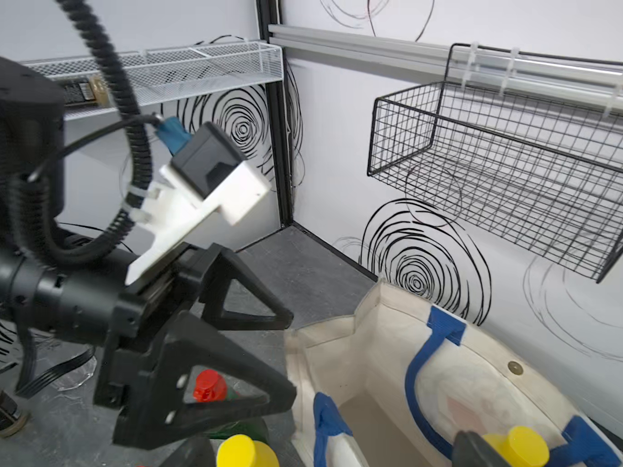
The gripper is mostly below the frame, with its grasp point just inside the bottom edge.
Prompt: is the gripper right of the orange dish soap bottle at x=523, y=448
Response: no

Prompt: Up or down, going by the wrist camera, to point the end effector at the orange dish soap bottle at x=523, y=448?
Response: Move down in the image.

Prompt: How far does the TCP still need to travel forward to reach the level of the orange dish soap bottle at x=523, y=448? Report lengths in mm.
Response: About 88mm, forward only.

